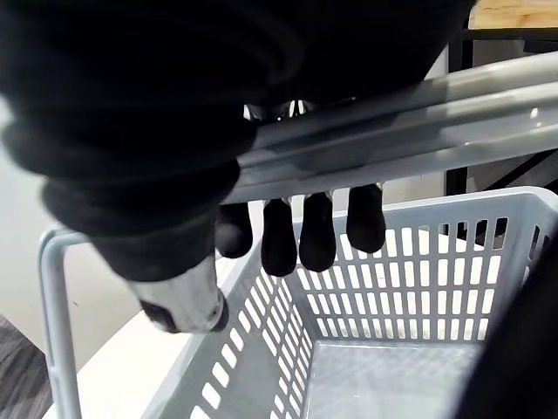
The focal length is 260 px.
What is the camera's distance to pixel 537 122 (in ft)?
0.26

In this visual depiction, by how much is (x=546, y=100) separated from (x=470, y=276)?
23.8 centimetres

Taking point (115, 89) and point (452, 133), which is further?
point (452, 133)

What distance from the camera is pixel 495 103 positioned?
0.271 ft

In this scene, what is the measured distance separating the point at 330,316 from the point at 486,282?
168 mm

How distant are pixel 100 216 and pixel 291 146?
57 millimetres

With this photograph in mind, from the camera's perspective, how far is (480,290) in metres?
0.26

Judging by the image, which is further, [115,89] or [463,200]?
[463,200]

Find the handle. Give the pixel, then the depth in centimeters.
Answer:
[391, 113], 8.1 centimeters

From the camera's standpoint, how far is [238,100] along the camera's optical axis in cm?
6.0

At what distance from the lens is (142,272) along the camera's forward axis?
70mm

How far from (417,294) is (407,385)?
101 mm

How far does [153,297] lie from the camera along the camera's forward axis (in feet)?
0.26

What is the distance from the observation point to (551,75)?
71 mm

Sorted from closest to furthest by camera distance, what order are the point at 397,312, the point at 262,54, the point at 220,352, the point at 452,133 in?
the point at 262,54 → the point at 452,133 → the point at 220,352 → the point at 397,312

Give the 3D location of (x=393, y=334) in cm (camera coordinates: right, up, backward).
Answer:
(14.9, -14.1, -32.4)

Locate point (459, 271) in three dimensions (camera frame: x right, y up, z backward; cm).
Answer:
(20.9, -5.7, -29.3)

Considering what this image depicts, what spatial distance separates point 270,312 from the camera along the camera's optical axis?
0.28 metres
